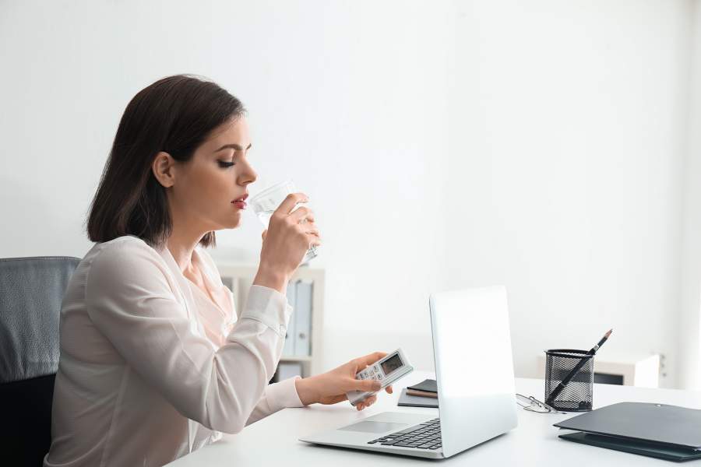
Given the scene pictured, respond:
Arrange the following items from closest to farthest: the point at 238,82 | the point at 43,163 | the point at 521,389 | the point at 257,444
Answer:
the point at 257,444
the point at 521,389
the point at 43,163
the point at 238,82

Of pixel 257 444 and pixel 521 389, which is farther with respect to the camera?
pixel 521 389

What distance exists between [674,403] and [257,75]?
8.01ft

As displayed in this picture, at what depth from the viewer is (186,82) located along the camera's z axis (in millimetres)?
1403

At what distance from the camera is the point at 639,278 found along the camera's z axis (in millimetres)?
3688

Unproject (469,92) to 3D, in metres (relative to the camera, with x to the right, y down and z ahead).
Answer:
(0.60, -0.72, 3.91)

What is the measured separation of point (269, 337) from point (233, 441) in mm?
172

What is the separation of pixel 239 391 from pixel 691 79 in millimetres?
3128

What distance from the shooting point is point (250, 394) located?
1212 mm

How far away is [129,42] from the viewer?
299 cm

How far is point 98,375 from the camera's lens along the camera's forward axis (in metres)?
1.28

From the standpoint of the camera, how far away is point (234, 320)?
1627 mm

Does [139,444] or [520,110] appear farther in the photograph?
[520,110]

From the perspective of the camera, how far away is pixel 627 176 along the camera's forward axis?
12.1 feet

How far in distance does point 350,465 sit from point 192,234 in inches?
23.4

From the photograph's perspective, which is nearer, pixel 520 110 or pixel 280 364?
pixel 280 364

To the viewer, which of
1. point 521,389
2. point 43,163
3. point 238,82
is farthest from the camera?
point 238,82

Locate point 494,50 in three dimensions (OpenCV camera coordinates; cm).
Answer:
(72, -92, 388)

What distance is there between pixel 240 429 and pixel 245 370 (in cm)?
9

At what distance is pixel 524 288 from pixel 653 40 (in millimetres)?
1331

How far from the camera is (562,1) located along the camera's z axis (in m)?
3.79

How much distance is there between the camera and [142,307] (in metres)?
1.20

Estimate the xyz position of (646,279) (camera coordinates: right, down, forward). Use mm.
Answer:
(1412, 221, 3676)
